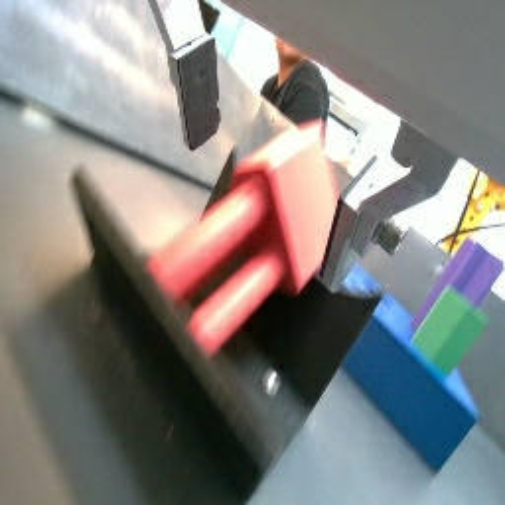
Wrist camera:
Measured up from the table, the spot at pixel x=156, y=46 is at 8.9 centimetres.
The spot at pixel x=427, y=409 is 2.8 centimetres above the table.
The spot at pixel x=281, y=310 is 3.1 centimetres above the table.
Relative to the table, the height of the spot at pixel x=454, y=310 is 8.9 centimetres.
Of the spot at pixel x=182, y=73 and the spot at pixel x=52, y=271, the spot at pixel x=182, y=73 is higher.
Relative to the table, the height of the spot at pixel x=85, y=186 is 3.6 centimetres.
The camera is 8.9 centimetres above the table.
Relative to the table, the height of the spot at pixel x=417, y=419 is 1.8 centimetres.
